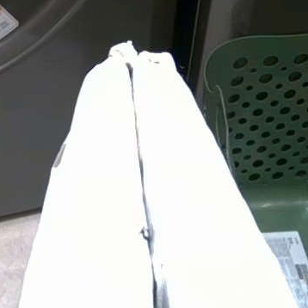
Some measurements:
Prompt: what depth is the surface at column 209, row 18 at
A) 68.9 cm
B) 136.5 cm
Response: A

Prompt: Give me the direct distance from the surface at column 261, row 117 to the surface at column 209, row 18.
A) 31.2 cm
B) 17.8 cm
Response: B

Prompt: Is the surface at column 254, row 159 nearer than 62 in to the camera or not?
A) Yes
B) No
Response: A

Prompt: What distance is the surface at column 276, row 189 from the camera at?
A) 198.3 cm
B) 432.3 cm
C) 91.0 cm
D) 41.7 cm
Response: C

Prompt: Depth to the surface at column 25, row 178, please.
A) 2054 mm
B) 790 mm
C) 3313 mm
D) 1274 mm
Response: B

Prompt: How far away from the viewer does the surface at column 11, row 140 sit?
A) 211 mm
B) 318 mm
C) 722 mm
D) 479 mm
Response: C

